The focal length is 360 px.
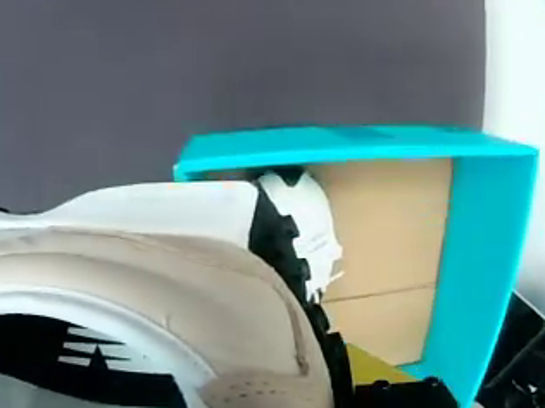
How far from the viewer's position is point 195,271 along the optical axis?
8.4 cm

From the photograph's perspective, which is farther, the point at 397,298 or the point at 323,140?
the point at 397,298

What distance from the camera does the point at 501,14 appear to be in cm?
34.8

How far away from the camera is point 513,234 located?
29.3 cm

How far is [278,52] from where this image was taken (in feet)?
1.116

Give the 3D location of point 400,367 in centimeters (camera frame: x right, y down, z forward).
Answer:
(19.2, 25.3, 49.2)

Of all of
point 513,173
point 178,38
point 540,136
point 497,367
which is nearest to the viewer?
point 513,173

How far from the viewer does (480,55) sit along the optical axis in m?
0.359

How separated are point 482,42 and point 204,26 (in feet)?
1.047

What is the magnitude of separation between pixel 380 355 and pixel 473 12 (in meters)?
0.483

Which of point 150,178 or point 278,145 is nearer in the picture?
point 278,145

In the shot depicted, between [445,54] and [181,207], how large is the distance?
370 millimetres

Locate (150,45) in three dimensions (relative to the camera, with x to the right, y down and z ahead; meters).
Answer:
(-0.124, -0.156, 0.322)

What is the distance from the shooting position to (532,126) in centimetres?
40.7

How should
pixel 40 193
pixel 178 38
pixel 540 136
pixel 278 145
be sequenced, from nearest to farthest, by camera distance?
1. pixel 278 145
2. pixel 178 38
3. pixel 40 193
4. pixel 540 136

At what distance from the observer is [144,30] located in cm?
31.6

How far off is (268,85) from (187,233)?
0.274 meters

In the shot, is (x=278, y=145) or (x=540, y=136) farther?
(x=540, y=136)

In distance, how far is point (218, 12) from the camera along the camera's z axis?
32.0cm

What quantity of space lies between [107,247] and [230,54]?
29.7cm

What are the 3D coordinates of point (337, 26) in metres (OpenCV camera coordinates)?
(0.062, -0.183, 0.337)

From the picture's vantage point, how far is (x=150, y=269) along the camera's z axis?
80 mm

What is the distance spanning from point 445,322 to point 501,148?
10.96 inches
